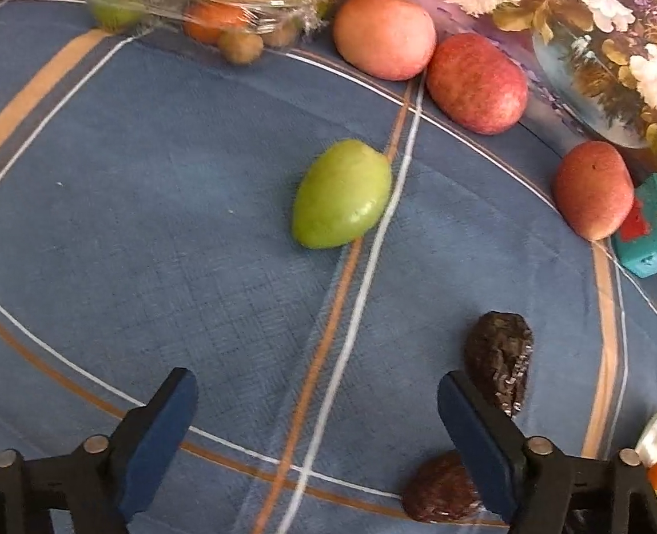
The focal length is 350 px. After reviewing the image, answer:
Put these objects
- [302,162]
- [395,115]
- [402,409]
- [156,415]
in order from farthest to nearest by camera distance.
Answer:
[395,115], [302,162], [402,409], [156,415]

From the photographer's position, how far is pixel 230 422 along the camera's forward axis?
4.82 inches

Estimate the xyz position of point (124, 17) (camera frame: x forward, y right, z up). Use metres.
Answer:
(0.159, -0.133, 0.167)

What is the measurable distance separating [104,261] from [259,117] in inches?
4.33

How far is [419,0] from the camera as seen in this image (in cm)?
21.7

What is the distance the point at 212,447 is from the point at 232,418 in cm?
1.5

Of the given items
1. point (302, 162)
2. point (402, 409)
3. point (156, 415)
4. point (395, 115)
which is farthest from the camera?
point (395, 115)

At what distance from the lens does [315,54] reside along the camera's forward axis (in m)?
0.213

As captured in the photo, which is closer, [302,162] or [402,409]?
[402,409]

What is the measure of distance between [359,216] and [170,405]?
0.103 meters

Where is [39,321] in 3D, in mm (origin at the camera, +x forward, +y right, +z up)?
(108, -120, -22)

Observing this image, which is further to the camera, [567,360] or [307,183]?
[567,360]

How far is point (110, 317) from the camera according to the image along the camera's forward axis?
0.121 meters

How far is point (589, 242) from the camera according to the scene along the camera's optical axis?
24.2cm

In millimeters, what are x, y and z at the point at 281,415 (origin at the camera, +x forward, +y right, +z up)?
(130, -19, -59)

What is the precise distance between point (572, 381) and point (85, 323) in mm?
273

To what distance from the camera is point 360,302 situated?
15.8cm

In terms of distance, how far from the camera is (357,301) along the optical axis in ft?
0.518

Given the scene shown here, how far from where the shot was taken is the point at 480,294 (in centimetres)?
18.0

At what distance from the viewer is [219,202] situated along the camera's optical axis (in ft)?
0.504

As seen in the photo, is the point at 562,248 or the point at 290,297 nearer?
the point at 290,297

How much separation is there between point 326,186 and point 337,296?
0.159ft

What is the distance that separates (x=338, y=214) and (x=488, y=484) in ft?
0.365
